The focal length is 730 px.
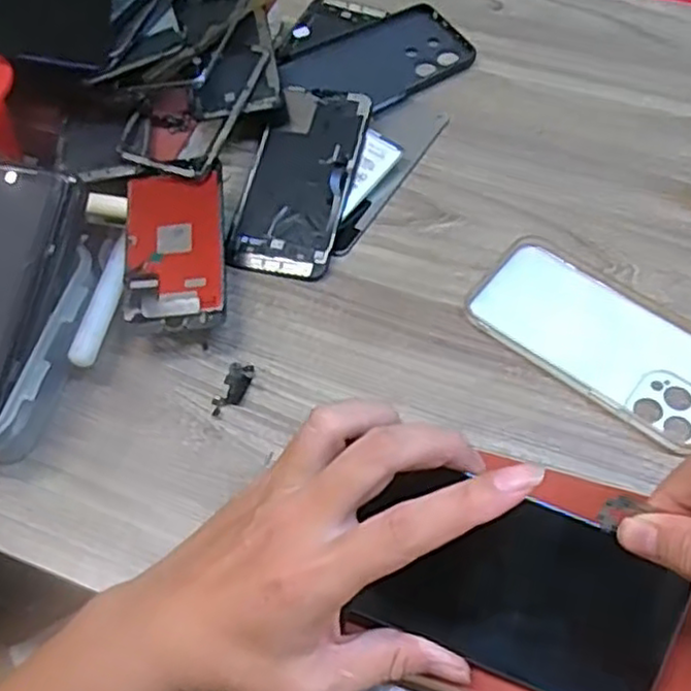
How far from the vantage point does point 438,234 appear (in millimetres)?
503

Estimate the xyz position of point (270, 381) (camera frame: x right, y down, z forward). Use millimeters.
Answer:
(-46, 22, 452)

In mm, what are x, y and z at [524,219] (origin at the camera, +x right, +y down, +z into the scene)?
(123, -87, 505)

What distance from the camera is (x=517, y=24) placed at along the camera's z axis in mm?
603

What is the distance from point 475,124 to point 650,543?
1.162 feet

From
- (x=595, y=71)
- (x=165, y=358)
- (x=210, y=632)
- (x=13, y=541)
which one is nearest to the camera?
(x=210, y=632)

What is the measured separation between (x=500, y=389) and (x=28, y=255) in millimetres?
287

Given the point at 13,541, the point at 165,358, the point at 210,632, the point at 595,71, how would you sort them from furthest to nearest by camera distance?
the point at 595,71, the point at 165,358, the point at 13,541, the point at 210,632

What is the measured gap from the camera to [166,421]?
0.441 m

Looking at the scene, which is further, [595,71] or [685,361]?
[595,71]

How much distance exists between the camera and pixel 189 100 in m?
0.520

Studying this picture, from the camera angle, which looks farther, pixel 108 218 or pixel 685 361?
pixel 108 218

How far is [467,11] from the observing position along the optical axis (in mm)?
609

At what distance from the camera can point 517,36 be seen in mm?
594

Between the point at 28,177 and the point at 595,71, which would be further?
the point at 595,71

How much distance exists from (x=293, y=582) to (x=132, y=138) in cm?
33.9

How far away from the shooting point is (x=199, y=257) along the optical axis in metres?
0.462

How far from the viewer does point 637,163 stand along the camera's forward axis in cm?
53.2

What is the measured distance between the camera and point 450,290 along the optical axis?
479 mm

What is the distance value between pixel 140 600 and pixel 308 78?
39.5cm

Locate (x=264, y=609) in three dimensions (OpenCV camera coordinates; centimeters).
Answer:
(-3.3, 10.7, 29.7)

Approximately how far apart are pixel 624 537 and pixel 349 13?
1.604 ft

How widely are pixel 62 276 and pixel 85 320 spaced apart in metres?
0.030
